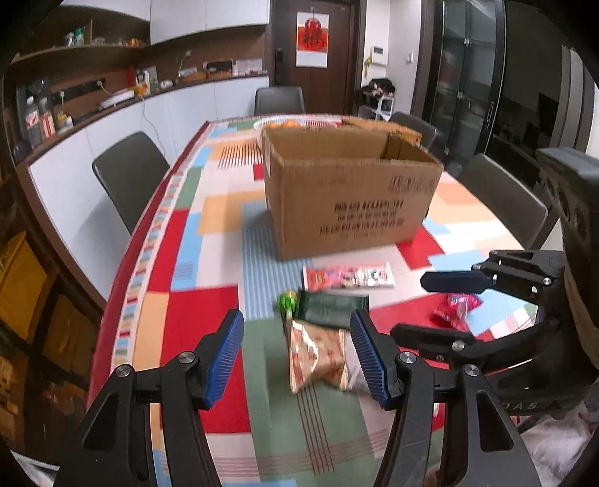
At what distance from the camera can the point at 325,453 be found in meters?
0.157

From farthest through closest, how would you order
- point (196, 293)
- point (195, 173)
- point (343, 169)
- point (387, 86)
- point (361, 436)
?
1. point (387, 86)
2. point (195, 173)
3. point (196, 293)
4. point (343, 169)
5. point (361, 436)

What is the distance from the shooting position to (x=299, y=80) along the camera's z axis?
6.286ft

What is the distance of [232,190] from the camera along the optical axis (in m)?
0.470

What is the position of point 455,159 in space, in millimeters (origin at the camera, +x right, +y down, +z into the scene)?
(1259, -757, 1397)

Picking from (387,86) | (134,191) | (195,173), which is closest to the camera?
(195,173)

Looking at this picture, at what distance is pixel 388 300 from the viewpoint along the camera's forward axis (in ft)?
0.929

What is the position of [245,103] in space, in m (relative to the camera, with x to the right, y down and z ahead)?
(-0.440, -1.297, 1.633)

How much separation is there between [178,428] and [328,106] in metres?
2.757

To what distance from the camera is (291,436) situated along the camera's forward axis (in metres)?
0.170

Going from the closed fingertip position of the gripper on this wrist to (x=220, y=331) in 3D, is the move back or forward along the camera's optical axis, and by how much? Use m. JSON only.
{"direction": "back", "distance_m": 0.034}

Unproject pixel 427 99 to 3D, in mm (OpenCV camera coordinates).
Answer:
(1141, -1364, 1430)

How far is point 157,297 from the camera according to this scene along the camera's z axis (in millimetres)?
274

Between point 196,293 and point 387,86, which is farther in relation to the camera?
point 387,86

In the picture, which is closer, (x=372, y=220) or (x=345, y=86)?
(x=372, y=220)

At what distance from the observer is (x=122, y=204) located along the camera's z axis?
599mm

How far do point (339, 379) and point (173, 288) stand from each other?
0.243m

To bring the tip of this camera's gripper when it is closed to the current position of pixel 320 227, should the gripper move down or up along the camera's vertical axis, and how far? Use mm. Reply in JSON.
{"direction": "up", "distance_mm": 70}

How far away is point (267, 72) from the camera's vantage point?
1.649 meters

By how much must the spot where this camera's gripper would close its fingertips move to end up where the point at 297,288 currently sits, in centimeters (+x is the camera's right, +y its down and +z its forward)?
(0.0, 0.8, 16.6)

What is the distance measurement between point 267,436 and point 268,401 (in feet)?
0.128

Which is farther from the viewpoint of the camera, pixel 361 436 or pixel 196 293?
pixel 196 293

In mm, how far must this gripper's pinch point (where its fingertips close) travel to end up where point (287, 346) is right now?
128

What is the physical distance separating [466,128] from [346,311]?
180.7 cm

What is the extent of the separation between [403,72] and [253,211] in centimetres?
225.5

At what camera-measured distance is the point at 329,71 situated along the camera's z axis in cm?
187.5

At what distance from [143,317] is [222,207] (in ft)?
0.833
